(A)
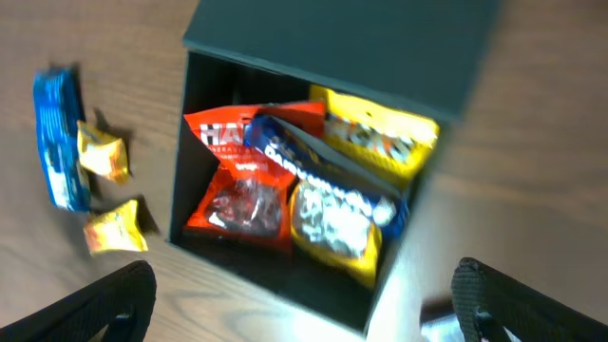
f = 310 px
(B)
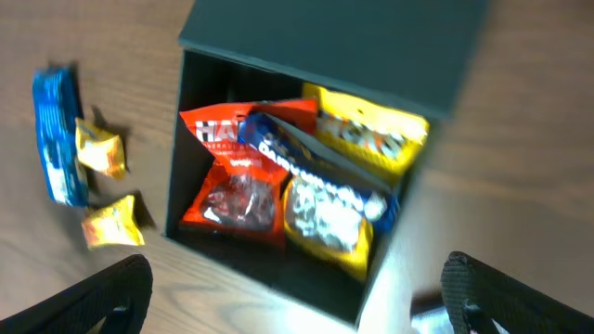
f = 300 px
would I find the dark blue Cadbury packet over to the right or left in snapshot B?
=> Left.
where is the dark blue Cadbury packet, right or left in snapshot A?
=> Left.
